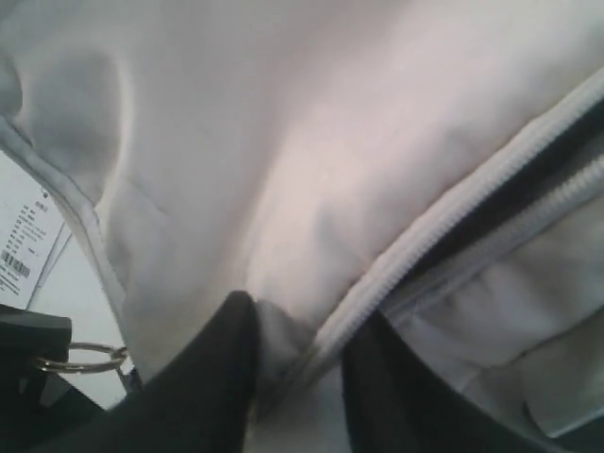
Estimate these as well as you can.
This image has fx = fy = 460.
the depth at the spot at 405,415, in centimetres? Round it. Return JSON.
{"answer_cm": 7}

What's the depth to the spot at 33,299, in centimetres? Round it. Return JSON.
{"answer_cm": 36}

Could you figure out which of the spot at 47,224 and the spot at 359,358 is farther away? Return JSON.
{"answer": "spot at 47,224"}

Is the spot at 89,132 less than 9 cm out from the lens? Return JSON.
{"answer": false}

